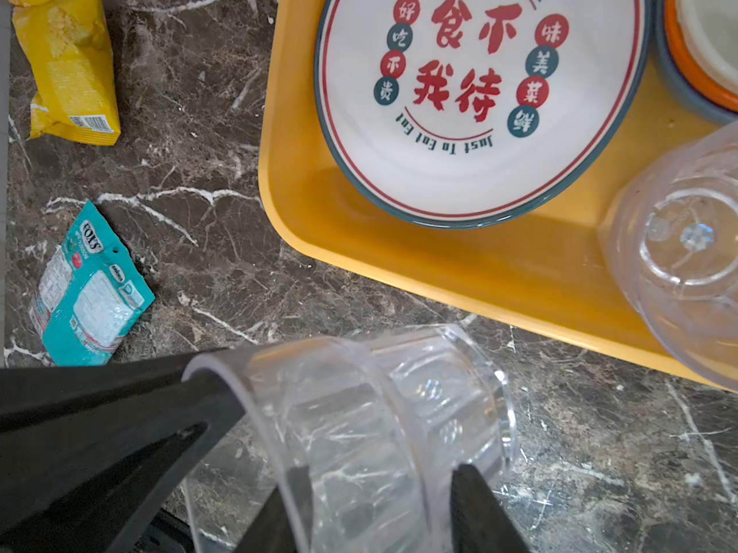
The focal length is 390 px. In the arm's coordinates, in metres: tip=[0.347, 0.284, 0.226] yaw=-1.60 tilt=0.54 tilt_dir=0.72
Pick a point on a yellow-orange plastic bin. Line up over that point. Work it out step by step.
Yellow-orange plastic bin: pixel (521, 271)
Where the gripper would land: (377, 488)
Gap right in the picture ≈ 0.026 m
Gap up in the picture ≈ 0.033 m
Picture right, in the arm's axes = (cos(yaw), sin(yaw)) = (cos(-1.60), sin(-1.60)) = (-0.029, -1.000)
Picture up, in the arm's axes = (-sin(yaw), cos(yaw)) = (1.000, -0.029)
Move = gap right × picture right + gap up × picture up = 0.026 × (-0.029, -1.000) + 0.033 × (1.000, -0.029) = (0.032, -0.027) m
Goal = tip + move = (0.347, 0.284) + (0.032, -0.027) = (0.379, 0.257) m
Distance to move = √(0.032² + (-0.027)²) = 0.042 m
Already lined up (within 0.02 m)? 0.042 ≥ 0.02, so no
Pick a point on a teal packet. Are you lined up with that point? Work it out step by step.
Teal packet: pixel (95, 295)
Where the gripper would land: (377, 488)
Gap right in the picture ≈ -0.388 m
Gap up in the picture ≈ 0.000 m
Picture right, in the arm's axes = (cos(yaw), sin(yaw)) = (cos(-1.60), sin(-1.60)) = (-0.029, -1.000)
Picture up, in the arm's axes = (-sin(yaw), cos(yaw)) = (1.000, -0.029)
Move = gap right × picture right + gap up × picture up = -0.388 × (-0.029, -1.000) + 0.000 × (1.000, -0.029) = (0.011, 0.388) m
Goal = tip + move = (0.347, 0.284) + (0.011, 0.388) = (0.358, 0.672) m
Distance to move = √(0.011² + 0.388²) = 0.388 m
Lined up (within 0.02 m)? 0.388 ≥ 0.02, so no
